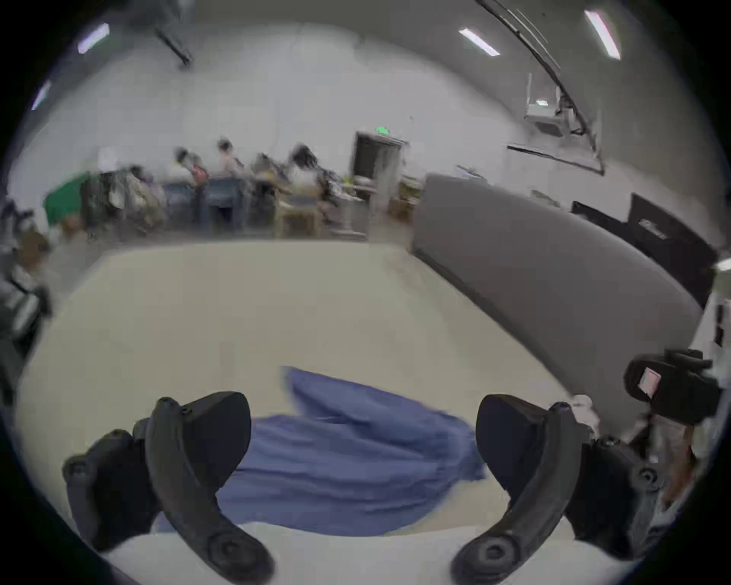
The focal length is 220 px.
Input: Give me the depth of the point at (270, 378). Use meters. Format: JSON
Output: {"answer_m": 0.438}
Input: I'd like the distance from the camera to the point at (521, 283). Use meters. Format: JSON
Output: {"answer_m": 0.684}
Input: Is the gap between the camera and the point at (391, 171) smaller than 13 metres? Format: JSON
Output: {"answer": true}
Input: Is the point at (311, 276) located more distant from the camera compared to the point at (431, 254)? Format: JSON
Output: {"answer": false}
